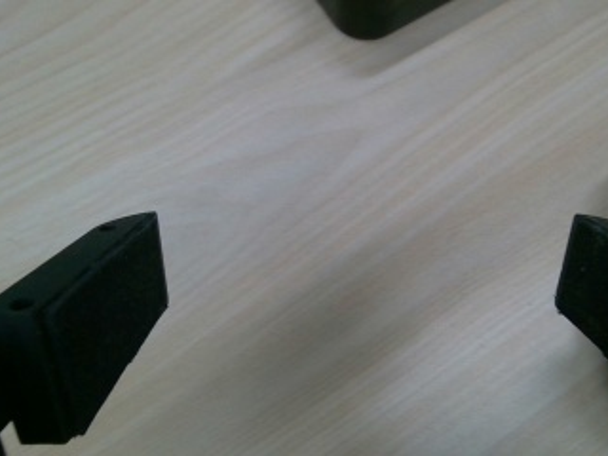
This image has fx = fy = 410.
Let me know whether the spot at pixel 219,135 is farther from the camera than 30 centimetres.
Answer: nope
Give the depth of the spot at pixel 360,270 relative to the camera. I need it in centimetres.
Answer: About 16.4 centimetres from the camera.
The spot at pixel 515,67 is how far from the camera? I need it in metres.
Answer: The depth is 0.181 metres.
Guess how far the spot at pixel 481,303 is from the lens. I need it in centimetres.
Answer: 16.0 centimetres or so.
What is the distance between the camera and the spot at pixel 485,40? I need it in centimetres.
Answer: Approximately 18.4 centimetres.
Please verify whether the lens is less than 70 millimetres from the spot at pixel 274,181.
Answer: nope
